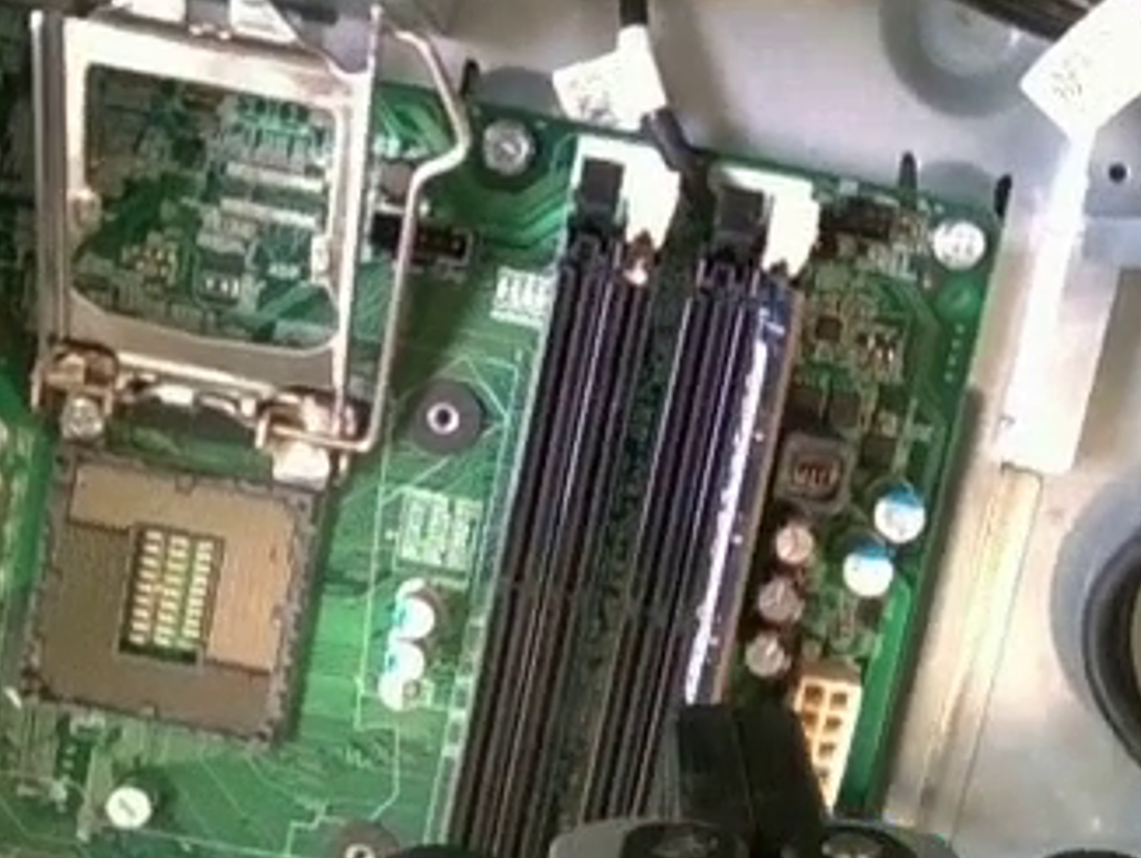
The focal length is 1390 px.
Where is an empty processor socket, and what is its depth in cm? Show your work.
Position in the image: (166, 590)
Edges: (42, 575), (304, 620)
Apparent span = sqrt((304 - 42)**2 + (620 - 575)**2) = 266 px
True span ~ 4.2 cm
Distance from the camera = focal length * true span / apparent span = 1390 * 4.2 / 266 = 21.9 cm
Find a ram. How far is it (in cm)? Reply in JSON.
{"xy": [750, 481], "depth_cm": 21.2}
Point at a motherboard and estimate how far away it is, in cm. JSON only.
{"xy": [432, 432], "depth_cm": 22.0}
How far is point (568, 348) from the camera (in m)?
0.213
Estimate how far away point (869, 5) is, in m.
0.223
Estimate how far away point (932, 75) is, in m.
0.225
